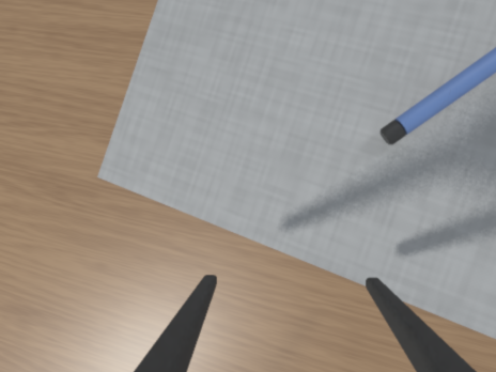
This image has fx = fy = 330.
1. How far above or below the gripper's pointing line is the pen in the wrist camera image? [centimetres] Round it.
8 up
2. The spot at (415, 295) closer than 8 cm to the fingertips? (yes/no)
Yes
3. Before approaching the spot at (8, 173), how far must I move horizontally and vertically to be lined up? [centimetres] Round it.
17 to the left and 4 up
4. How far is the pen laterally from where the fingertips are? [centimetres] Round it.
7 to the right
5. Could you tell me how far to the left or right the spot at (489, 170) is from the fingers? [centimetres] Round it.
9 to the right
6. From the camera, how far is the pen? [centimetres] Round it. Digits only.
14
